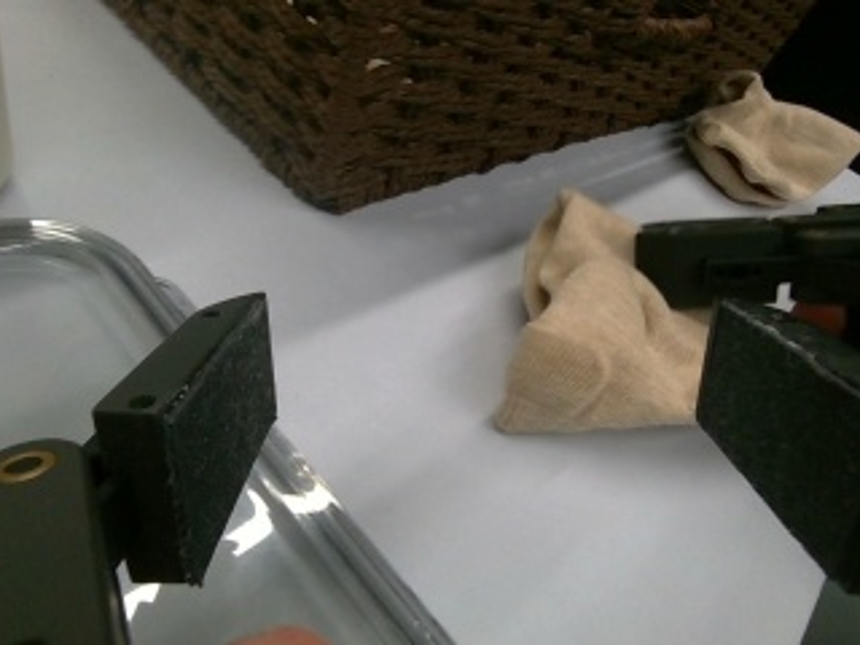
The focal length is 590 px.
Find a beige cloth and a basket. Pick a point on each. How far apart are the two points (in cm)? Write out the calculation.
Beige cloth: pixel (772, 149), depth ≈ 31.0 cm
Basket: pixel (380, 95), depth ≈ 17.7 cm
Offset in the image plane ≈ 20.0 cm
Depth offset = 31.0 − 17.7 = 13.3 cm
Total distance = √(offset in the image plane² + depth offset²) = √(20.0² + 13.3²) = 24.0 cm
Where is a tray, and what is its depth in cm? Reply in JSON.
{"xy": [17, 310], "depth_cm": 13.8}
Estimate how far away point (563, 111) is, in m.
0.26
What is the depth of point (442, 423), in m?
0.16
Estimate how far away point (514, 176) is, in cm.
25.6
